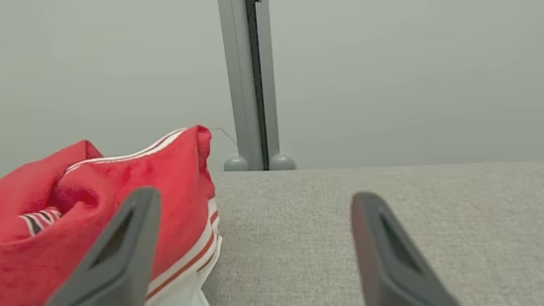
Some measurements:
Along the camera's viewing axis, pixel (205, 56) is 68.4 cm out.
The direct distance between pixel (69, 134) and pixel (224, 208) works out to 47.4 cm.
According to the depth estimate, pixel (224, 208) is 37.7 cm from the camera.
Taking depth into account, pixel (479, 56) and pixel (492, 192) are 33.1 cm apart.
